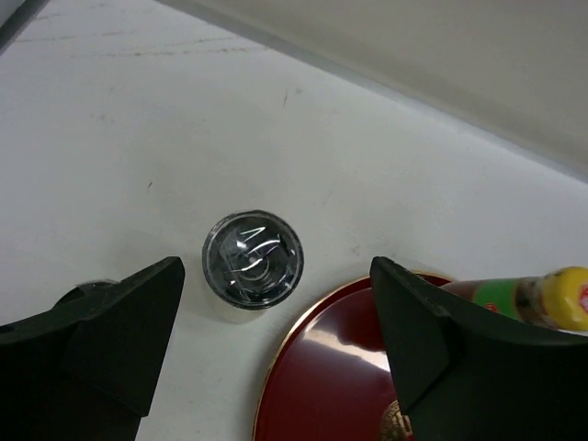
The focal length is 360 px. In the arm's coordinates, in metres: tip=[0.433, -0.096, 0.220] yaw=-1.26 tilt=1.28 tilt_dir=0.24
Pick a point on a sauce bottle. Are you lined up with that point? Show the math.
Sauce bottle: pixel (552, 300)
Where the gripper would land if it went straight down: (251, 296)
Gap right in the image ≈ 0.149 m
Gap up in the image ≈ -0.008 m
Image right, in the arm's axes = (cos(yaw), sin(yaw)) = (cos(-1.26), sin(-1.26)) = (0.306, -0.952)
Image up, in the arm's axes = (-sin(yaw), cos(yaw)) = (0.952, 0.306)
Move = gap right * image right + gap up * image up = 0.149 * (0.306, -0.952) + (-0.008) * (0.952, 0.306) = (0.038, -0.144) m
Goal = tip + move = (0.433, -0.096) + (0.038, -0.144) = (0.471, -0.240) m
Length of the move = sqrt(0.038^2 + (-0.144)^2) = 0.149 m
Lined up (within 0.02 m)? 0.149 >= 0.02, so no
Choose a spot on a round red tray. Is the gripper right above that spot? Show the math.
Round red tray: pixel (329, 386)
Where the gripper would land if it went straight down: (251, 296)
Gap right in the image ≈ 0.091 m
Gap up in the image ≈ -0.054 m
Image right, in the arm's axes = (cos(yaw), sin(yaw)) = (cos(-1.26), sin(-1.26)) = (0.306, -0.952)
Image up, in the arm's axes = (-sin(yaw), cos(yaw)) = (0.952, 0.306)
Move = gap right * image right + gap up * image up = 0.091 * (0.306, -0.952) + (-0.054) * (0.952, 0.306) = (-0.024, -0.103) m
Goal = tip + move = (0.433, -0.096) + (-0.024, -0.103) = (0.409, -0.199) m
Length of the move = sqrt((-0.024)^2 + (-0.103)^2) = 0.106 m
Lined up (within 0.02 m)? 0.106 >= 0.02, so no
